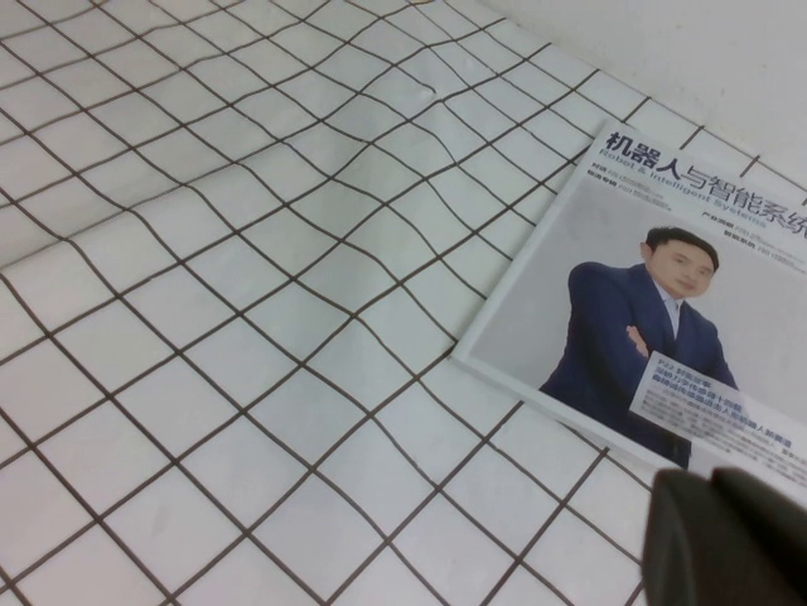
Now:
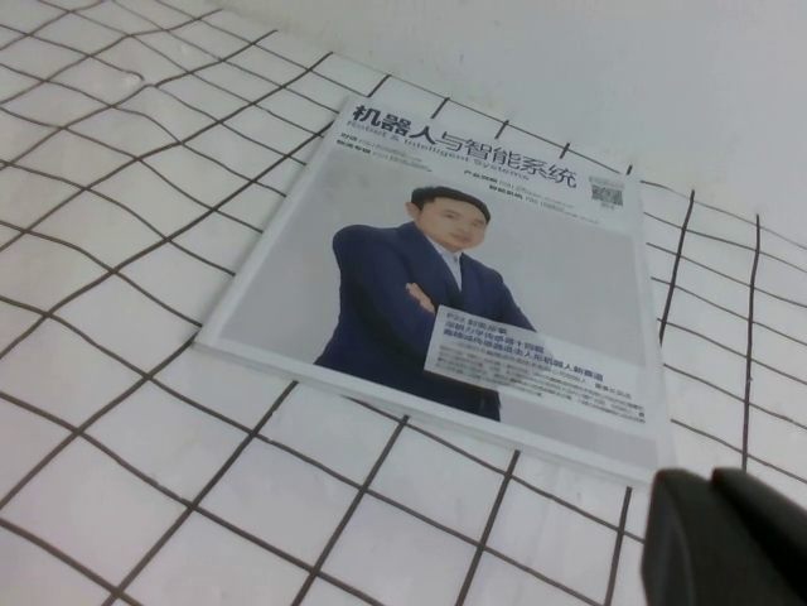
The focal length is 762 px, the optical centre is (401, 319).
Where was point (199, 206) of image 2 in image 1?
[465, 228]
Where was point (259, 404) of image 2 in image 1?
[492, 416]
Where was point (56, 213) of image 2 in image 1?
[363, 226]
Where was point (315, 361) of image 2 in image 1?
[540, 387]
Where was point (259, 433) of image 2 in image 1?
[489, 440]
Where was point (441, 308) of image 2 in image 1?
[655, 354]
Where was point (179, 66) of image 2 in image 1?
[463, 80]
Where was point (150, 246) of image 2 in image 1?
[426, 263]
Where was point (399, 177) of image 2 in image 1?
[638, 214]
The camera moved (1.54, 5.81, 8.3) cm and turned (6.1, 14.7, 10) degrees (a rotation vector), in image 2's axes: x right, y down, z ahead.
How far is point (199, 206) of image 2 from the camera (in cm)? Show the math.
Same point in image 1: (465, 228)
Lens distortion: small
Corrected for the turn = (465, 228) rotated by (-6.1, -14.7, -10) degrees = (259, 316)
Parallax in y = 316 - 206 = 110 px
Pixels from centre = 316 - 319 = -3 px
Depth = (focal length * move down - pixels from centre * move ahead) / parallax = (762 * 5.81 - (-3) * 8.3) / 110 = (4427.22 - (-24.9)) / 110 = 4452.12 / 110 = 40.5 cm
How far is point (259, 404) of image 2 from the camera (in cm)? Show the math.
Same point in image 1: (492, 416)
Lens distortion: small
Corrected for the turn = (492, 416) rotated by (-6.1, -14.7, -10) degrees = (319, 499)
Parallax in y = 499 - 404 = 95 px
Pixels from centre = 499 - 319 = 180 px
Depth = (focal length * move down - pixels from centre * move ahead) / parallax = (762 * 5.81 - 180 * 8.3) / 95 = (4427.22 - 1494) / 95 = 2933.22 / 95 = 30.9 cm
